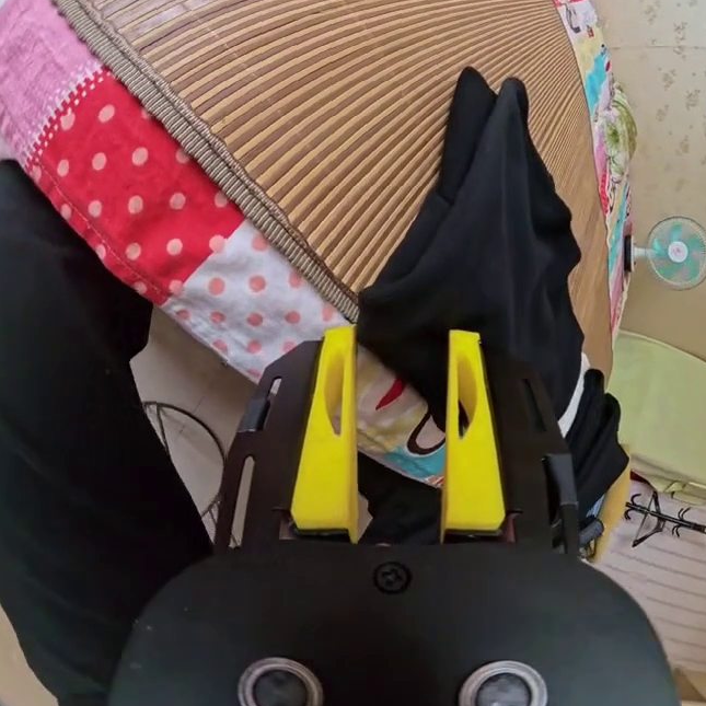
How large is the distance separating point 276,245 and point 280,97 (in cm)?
10.7

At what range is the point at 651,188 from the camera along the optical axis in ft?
3.864

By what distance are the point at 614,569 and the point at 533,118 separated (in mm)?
3755

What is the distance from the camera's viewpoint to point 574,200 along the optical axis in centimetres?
61.2

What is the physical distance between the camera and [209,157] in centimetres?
15.7

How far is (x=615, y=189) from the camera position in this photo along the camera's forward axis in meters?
1.042

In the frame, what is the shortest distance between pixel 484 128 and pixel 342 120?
172mm

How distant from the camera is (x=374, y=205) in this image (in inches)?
9.28

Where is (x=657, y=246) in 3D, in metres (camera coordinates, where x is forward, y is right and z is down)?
(1.245, 1.889, -0.659)

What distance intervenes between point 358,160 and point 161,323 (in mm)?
944

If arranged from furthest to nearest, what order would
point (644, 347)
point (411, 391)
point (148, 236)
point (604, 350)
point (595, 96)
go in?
point (644, 347), point (604, 350), point (595, 96), point (411, 391), point (148, 236)

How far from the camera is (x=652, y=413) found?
6.244 feet

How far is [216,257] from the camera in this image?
0.611 feet

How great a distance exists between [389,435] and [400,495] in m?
0.505

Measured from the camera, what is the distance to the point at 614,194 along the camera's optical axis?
1025mm

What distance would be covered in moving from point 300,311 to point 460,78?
310 millimetres

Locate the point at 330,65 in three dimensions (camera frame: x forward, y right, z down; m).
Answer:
(0.178, -0.029, -0.222)

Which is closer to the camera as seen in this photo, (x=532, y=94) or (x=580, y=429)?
(x=532, y=94)

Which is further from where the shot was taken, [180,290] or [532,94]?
[532,94]

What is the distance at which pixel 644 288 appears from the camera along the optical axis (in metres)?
1.801

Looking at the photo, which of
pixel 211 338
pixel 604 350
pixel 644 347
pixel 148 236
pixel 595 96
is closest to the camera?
pixel 148 236

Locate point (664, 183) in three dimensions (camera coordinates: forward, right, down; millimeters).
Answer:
(1080, 1909, -1064)
